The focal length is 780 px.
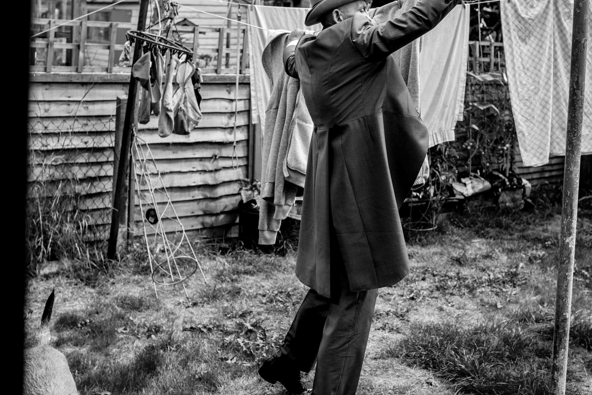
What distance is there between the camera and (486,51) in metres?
8.64

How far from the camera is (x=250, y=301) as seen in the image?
18.2 feet

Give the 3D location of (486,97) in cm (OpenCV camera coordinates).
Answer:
(220, -116, 887)

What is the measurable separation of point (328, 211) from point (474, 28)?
7.10 metres

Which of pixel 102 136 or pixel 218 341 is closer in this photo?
pixel 218 341

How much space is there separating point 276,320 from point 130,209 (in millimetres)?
2074

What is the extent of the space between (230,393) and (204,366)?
0.35m

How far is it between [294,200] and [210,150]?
9.42ft

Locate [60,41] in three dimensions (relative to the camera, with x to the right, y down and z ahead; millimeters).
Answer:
(-2138, -1424, 7218)

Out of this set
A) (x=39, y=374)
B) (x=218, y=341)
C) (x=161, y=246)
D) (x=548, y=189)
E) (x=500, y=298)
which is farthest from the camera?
(x=548, y=189)

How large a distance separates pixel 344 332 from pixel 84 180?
380cm

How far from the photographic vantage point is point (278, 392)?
398 cm

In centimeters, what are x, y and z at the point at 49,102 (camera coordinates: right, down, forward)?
(-197, -77, 638)

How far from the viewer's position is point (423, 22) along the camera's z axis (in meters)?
3.13

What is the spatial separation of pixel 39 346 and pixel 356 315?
1.37 m

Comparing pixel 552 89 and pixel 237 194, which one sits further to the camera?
pixel 237 194

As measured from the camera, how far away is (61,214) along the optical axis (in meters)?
6.48

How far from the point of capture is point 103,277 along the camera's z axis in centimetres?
600

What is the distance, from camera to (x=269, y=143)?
4.69 m

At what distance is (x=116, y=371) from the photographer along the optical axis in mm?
4157

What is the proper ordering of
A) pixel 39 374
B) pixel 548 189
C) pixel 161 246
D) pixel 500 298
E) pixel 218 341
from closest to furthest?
pixel 39 374 → pixel 218 341 → pixel 500 298 → pixel 161 246 → pixel 548 189

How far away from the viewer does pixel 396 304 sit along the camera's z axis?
553 centimetres

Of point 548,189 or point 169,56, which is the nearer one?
point 169,56
